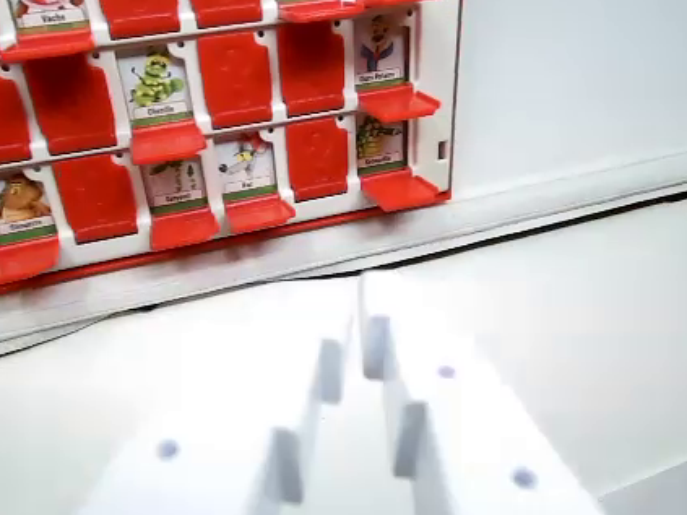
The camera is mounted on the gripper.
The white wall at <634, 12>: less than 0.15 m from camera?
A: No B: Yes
A
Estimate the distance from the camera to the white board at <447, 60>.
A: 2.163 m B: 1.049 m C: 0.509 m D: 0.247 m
D
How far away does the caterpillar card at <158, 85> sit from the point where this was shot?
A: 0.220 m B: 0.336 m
A
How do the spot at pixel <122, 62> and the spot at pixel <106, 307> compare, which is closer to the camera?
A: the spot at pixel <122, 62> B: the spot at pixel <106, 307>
A
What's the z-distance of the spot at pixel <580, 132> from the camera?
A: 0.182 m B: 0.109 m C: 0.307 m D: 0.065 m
C
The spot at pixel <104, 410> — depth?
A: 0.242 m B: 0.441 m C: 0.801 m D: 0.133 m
A
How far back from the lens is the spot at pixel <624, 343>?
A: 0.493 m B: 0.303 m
B
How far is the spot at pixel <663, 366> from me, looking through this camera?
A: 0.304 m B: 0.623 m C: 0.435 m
A
